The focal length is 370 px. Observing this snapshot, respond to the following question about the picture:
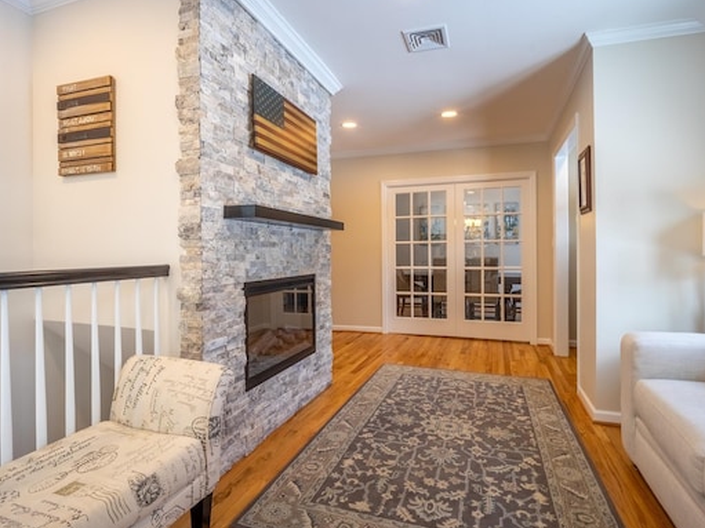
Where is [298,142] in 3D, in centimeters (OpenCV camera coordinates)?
(-37, -85, 254)

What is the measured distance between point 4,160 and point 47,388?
135 cm

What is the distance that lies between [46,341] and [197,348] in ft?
3.96

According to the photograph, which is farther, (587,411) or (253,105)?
(587,411)

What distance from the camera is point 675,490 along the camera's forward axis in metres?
1.35

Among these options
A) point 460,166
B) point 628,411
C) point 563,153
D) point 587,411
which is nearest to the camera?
point 628,411

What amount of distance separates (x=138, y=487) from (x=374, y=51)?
2694 millimetres

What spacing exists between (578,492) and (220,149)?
2359 mm

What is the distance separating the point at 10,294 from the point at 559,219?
4620 millimetres

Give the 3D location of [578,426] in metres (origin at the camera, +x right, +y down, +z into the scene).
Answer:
(1.43, 1.02, 2.28)

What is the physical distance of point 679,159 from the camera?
2.15 metres

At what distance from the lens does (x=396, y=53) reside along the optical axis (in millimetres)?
2539

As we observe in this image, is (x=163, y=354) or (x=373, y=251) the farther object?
(x=373, y=251)

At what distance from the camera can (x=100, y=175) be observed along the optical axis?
2051 millimetres

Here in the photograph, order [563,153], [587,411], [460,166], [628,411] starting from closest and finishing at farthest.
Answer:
[628,411] < [587,411] < [563,153] < [460,166]

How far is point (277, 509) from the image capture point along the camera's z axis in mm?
1609

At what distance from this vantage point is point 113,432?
1.41 meters

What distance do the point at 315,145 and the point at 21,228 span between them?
1880 millimetres

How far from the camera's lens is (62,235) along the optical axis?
85.2 inches

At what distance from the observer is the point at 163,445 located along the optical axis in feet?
4.23

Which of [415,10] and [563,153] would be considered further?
[563,153]

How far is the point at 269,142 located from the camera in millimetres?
2227

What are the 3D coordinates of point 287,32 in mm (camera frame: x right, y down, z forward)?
(-407, -1479, 2318)
